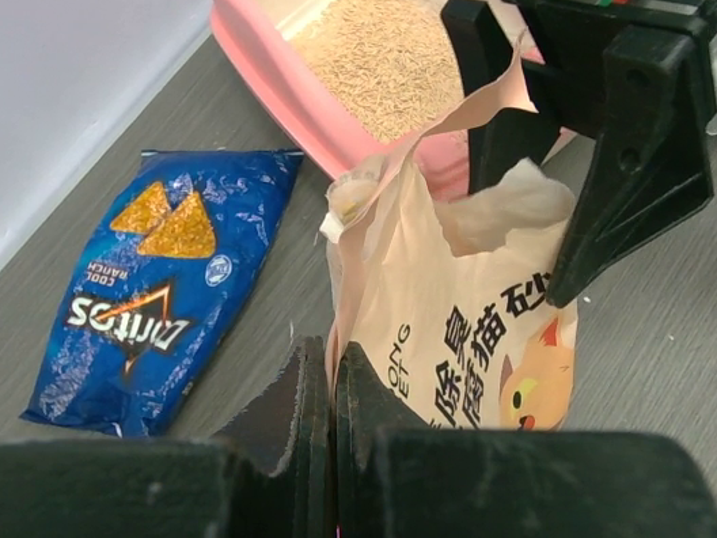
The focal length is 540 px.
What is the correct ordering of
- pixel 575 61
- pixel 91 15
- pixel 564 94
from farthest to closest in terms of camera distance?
pixel 91 15 > pixel 564 94 > pixel 575 61

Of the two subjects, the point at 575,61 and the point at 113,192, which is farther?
the point at 113,192

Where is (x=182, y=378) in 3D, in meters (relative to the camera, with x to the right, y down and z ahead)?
(-0.140, 0.087, 0.415)

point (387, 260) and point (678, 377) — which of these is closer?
point (387, 260)

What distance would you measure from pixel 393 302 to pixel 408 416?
3.31 inches

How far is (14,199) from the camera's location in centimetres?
58.1

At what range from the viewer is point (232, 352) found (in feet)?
1.524

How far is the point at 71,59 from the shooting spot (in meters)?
0.555

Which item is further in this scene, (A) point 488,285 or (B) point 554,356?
(B) point 554,356

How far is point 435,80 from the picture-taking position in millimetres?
522

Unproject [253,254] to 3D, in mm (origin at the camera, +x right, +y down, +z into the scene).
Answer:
(-93, -12, 466)

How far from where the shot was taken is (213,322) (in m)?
0.434

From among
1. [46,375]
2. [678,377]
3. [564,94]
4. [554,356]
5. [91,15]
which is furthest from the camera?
[91,15]

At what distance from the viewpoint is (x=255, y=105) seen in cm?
57.2

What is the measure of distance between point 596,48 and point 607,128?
3.1cm

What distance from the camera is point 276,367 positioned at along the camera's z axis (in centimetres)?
45.0

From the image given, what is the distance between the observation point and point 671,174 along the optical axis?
0.222m

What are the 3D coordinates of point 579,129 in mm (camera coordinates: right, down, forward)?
(109, -69, 268)

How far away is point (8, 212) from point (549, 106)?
0.580m

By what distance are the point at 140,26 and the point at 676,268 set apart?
1.942 feet

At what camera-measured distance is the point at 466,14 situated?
0.219 m

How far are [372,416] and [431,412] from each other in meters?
0.118

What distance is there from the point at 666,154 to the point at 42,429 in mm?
528
